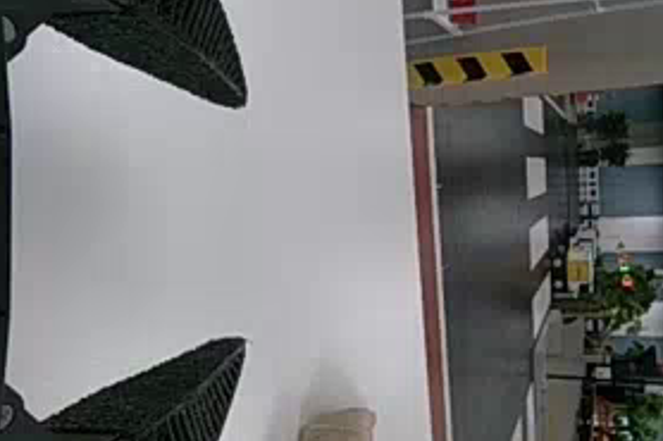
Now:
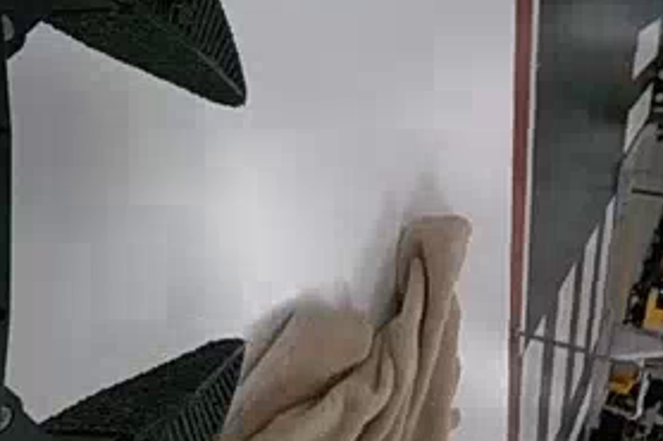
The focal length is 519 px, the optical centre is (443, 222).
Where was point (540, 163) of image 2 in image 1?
[454, 359]
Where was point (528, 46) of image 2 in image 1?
[432, 250]
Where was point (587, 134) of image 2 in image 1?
[497, 323]
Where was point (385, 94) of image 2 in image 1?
[303, 343]
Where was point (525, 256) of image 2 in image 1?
out of view
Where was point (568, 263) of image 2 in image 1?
out of view
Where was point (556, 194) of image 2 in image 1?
[475, 389]
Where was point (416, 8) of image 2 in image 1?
[330, 264]
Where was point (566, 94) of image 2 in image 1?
[472, 289]
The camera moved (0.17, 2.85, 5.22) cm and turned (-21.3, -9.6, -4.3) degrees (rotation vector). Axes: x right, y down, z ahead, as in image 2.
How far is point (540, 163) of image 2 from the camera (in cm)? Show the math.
Same point in image 1: (454, 359)
Lens distortion: small
With the camera's turn undone = (454, 359) rotated by (21.3, 9.6, 4.3) degrees = (539, 167)
Shift in y = 167 − 163 = 4 px, too small to triangulate
Depth by eye ≈ 347.9 cm
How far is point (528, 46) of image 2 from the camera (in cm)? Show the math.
Same point in image 1: (432, 250)
Lens distortion: small
With the camera's turn undone = (432, 250) rotated by (21.3, 9.6, 4.3) degrees = (528, 53)
Shift in y = 53 − 46 = 7 px, too small to triangulate
Depth by eye ≈ 286.0 cm
